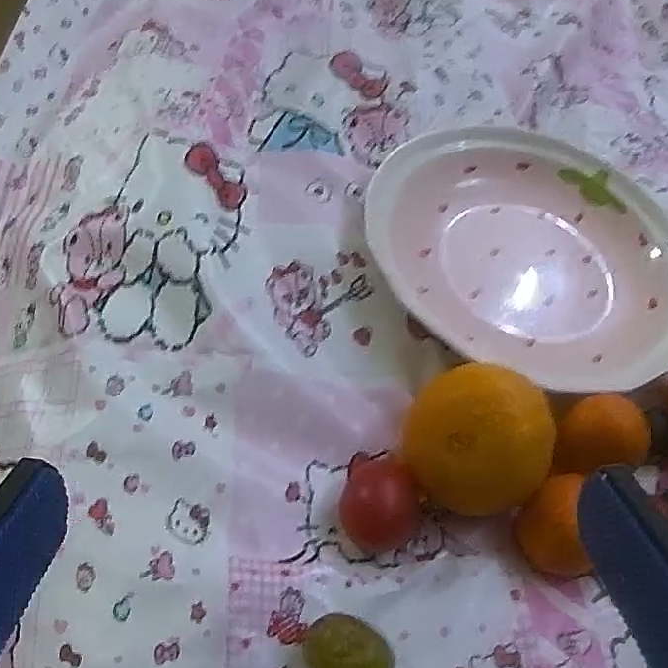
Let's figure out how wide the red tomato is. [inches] 1.3
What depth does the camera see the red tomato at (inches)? 8.7
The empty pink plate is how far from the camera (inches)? 13.7
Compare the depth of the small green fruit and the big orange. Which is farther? big orange
